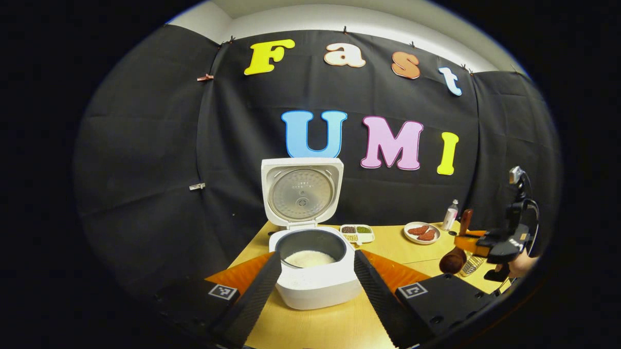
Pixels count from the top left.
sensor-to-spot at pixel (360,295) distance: 32 centimetres.
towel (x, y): Not in view.
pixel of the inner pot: (309,258)
